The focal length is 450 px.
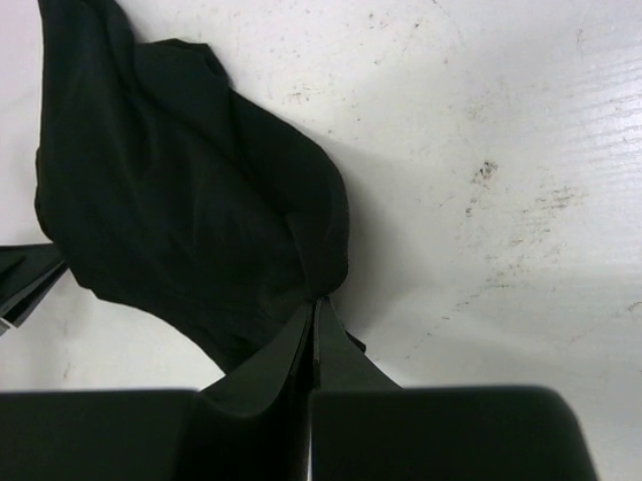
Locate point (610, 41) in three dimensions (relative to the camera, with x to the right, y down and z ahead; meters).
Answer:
(0.104, -0.071, 0.160)

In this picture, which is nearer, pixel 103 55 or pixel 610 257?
pixel 610 257

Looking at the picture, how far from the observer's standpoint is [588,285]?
16.7cm

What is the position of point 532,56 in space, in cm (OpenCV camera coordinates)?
(8.3, -7.3, 17.6)

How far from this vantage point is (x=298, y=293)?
0.245 meters

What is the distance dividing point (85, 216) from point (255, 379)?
339mm

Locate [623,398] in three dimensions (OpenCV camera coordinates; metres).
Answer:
(0.111, 0.058, 0.160)

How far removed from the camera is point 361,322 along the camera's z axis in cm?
23.2

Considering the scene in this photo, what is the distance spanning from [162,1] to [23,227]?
1.118 feet

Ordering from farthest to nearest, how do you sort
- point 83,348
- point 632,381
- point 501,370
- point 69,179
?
point 83,348 > point 69,179 > point 501,370 > point 632,381

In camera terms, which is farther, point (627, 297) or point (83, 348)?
point (83, 348)

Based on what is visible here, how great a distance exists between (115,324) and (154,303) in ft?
0.280

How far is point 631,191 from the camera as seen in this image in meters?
0.157

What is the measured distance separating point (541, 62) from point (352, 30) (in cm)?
9.6

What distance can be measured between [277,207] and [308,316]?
13.6 centimetres

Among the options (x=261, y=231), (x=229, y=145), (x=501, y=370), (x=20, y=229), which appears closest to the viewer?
(x=501, y=370)

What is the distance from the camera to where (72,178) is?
14.59 inches

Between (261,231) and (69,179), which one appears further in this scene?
(69,179)

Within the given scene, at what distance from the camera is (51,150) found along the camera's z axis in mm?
384

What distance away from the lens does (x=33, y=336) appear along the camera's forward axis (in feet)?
1.715

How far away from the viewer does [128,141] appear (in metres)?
0.314

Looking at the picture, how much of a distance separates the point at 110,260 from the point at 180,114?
138 millimetres

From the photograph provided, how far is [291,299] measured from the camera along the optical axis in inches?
9.80
